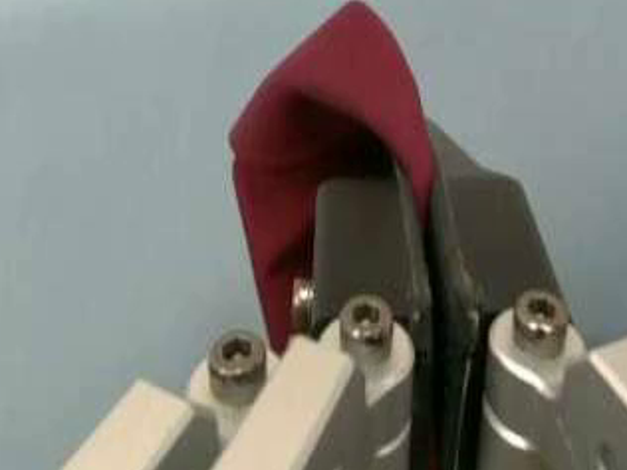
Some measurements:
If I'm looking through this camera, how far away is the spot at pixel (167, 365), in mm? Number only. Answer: 543
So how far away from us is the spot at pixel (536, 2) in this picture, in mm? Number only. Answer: 524
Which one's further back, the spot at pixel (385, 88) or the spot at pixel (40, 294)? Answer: spot at pixel (40, 294)
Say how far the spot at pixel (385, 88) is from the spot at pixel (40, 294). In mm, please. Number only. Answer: 424
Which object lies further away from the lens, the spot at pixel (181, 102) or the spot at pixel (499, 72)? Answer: spot at pixel (499, 72)
